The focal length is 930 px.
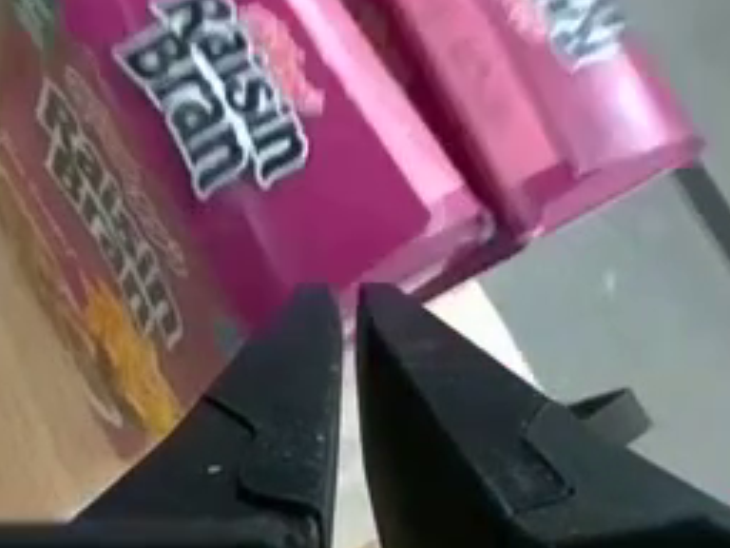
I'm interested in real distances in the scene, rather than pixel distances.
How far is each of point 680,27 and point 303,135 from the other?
177.8cm

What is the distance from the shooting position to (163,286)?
141 millimetres

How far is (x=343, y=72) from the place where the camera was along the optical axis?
0.430 feet

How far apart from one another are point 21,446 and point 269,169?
5.05 inches

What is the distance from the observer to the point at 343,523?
241 millimetres

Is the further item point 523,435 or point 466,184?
point 466,184

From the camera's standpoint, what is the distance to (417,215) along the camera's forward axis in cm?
12.8

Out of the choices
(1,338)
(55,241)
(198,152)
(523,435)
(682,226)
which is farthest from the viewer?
(682,226)

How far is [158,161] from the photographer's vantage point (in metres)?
0.122

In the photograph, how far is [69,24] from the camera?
124 millimetres

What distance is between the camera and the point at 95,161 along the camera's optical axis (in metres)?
0.139

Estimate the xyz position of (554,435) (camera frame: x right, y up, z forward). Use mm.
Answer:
(14, -12, 72)

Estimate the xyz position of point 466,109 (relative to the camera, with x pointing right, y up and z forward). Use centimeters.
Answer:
(1.5, 2.5, 14.2)

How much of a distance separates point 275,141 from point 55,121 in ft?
0.143

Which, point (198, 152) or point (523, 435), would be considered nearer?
point (523, 435)

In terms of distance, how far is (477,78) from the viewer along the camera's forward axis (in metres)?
0.143

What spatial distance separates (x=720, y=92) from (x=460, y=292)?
161.9 cm

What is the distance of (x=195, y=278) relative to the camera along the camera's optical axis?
12.9 centimetres

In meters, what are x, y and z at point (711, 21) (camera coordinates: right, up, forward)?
(0.654, 0.481, 1.778)

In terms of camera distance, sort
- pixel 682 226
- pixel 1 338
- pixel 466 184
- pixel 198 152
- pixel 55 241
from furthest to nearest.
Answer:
1. pixel 682 226
2. pixel 1 338
3. pixel 55 241
4. pixel 466 184
5. pixel 198 152

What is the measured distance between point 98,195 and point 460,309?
14.6 centimetres

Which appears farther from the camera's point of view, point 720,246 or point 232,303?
point 720,246
